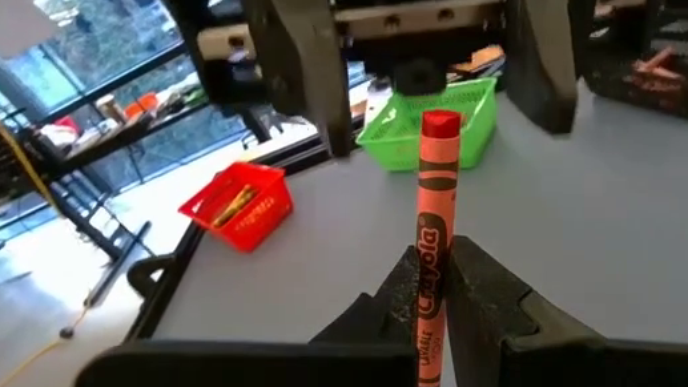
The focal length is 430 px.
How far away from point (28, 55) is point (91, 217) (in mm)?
1354

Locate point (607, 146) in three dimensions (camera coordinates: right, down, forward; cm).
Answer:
(25.7, -4.5, 39.9)

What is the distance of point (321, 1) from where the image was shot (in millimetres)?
140

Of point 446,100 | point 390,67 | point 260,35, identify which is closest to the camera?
point 260,35

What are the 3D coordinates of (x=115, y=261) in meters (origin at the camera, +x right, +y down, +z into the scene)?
(-1.478, 0.439, 2.903)

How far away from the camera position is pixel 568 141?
0.43 meters

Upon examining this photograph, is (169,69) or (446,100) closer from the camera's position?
(446,100)

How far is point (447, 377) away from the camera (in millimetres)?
304

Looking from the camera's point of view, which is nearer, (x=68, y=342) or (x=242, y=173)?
(x=242, y=173)

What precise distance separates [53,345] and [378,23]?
115.34 inches

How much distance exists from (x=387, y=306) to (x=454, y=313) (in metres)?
0.01

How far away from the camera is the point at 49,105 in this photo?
3.41 m

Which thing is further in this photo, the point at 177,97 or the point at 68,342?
the point at 68,342

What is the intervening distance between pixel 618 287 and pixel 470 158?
0.22m

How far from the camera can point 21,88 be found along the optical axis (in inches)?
130.02

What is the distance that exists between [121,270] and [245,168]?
253.5 centimetres

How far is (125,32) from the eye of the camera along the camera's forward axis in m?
3.17

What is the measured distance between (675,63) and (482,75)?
0.23m

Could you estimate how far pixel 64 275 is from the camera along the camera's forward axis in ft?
10.37

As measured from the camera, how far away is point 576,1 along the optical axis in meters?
0.14

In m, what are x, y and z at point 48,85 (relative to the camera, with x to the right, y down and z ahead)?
(-2.201, -0.809, 3.344)

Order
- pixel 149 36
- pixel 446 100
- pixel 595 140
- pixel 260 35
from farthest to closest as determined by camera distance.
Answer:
pixel 149 36, pixel 446 100, pixel 595 140, pixel 260 35

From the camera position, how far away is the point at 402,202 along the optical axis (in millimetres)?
489
